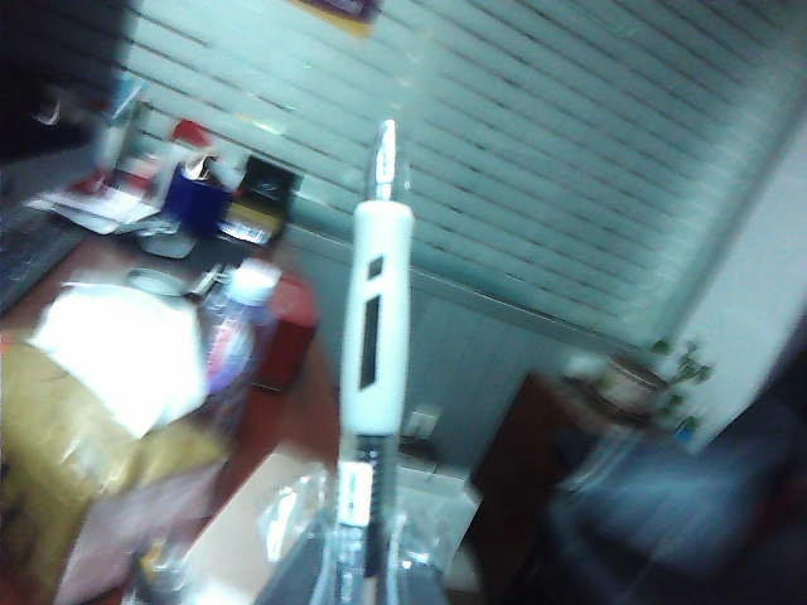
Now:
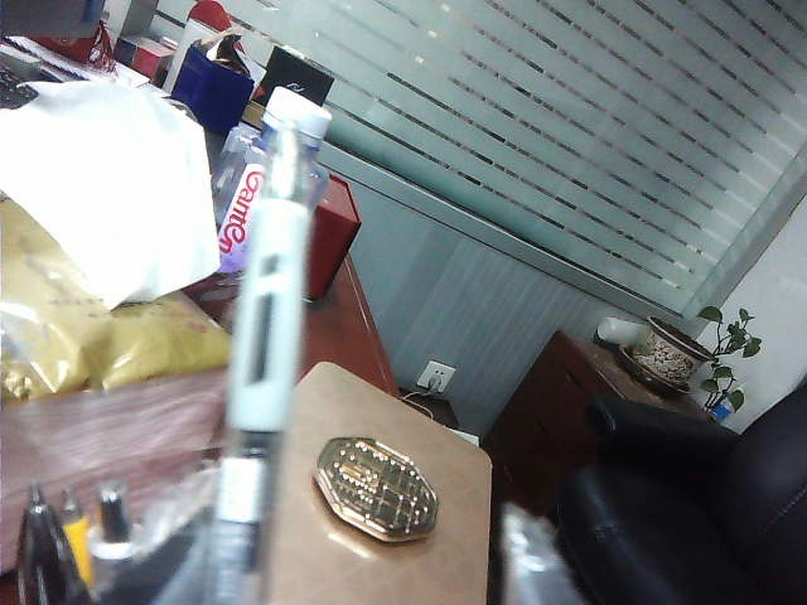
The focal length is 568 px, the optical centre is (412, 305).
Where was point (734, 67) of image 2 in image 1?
[656, 130]
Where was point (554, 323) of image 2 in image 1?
[525, 366]
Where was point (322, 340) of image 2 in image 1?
[291, 420]
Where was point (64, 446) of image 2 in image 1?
[118, 524]
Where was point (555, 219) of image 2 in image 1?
[516, 275]
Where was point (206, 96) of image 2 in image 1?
[190, 209]
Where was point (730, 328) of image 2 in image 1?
[682, 358]
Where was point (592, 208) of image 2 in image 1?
[548, 262]
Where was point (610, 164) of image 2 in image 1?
[557, 222]
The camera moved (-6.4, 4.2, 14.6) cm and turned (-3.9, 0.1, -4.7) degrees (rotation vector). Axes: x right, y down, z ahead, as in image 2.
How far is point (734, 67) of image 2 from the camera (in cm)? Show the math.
Match in image 1: (656, 130)
Lens distortion: small
Without the rotation = (656, 130) rotated by (3.9, -0.1, 4.7) degrees = (676, 108)
Shift in x = 676 − 734 = -58 px
Pixels from centre = 676 − 412 = 264 px
Depth = (focal length × move right − pixels from centre × move ahead) / shift = (568 × (-6.4) − 264 × 14.6) / (-58) = (-3635.2 − 3854.4) / (-58) = -7489.6 / (-58) = 129.1 cm
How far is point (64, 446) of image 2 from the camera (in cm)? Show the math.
Match in image 1: (118, 524)
Lens distortion: small
Without the rotation = (118, 524) rotated by (3.9, -0.1, 4.7) degrees = (108, 457)
Shift in x = 108 − 64 = 44 px
Pixels from centre = 108 − 412 = -304 px
Depth = (focal length × move right − pixels from centre × move ahead) / shift = (568 × (-6.4) − (-304) × 14.6) / 44 = (-3635.2 − (-4438.4)) / 44 = 803.2 / 44 = 18.3 cm
